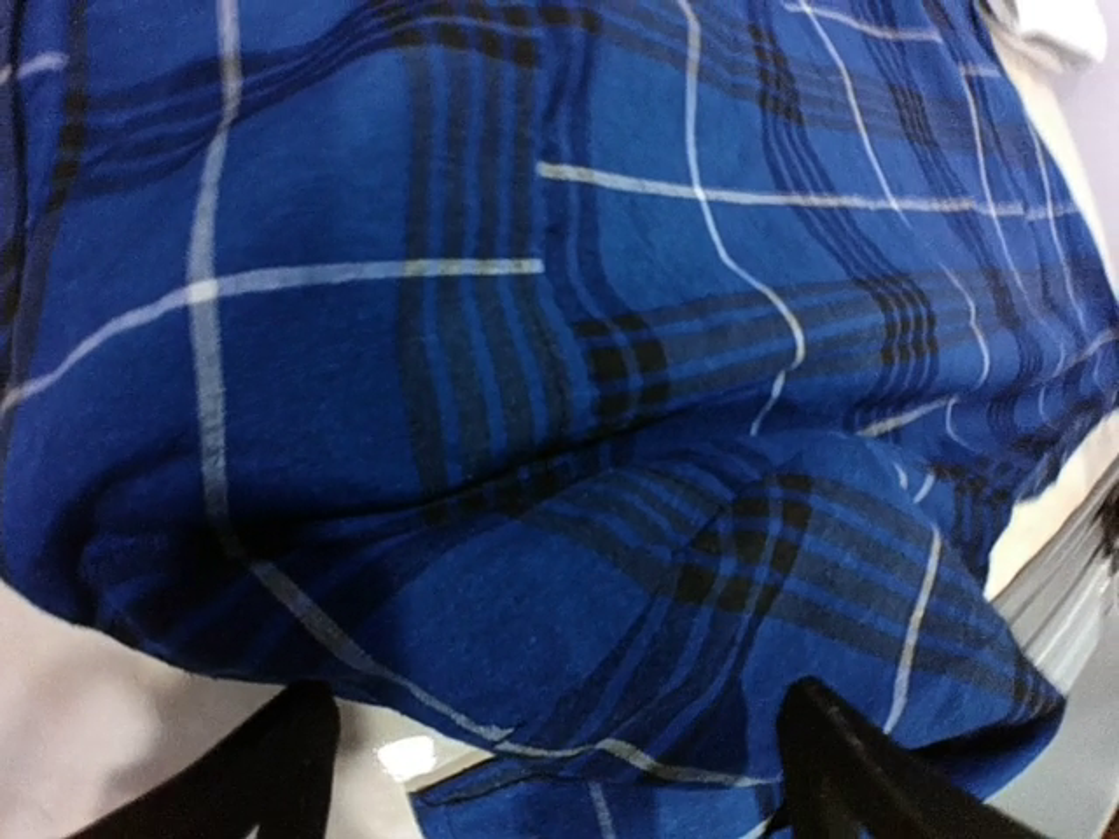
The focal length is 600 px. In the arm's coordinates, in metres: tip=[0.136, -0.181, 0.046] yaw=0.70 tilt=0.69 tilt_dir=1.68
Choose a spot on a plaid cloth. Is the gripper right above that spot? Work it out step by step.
Plaid cloth: at (556, 376)
Spot straight below the gripper: (550, 712)
Error right in the image ≈ 0.006 m
Error up in the image ≈ 0.062 m
Image right, in the arm's axes = (cos(yaw), sin(yaw)) = (cos(0.70), sin(0.70)) = (0.765, 0.644)
Image up, in the arm's axes = (-sin(yaw), cos(yaw)) = (-0.644, 0.765)
Move = error right × image right + error up × image up = 0.006 × (0.765, 0.644) + 0.062 × (-0.644, 0.765) = (-0.035, 0.051) m
New position = tip + move = (0.136, -0.181) + (-0.035, 0.051) = (0.101, -0.130) m
Length of the move = √((-0.035)² + 0.051²) = 0.062 m
Lined up (within 0.02 m)? 0.062 ≥ 0.02, so no
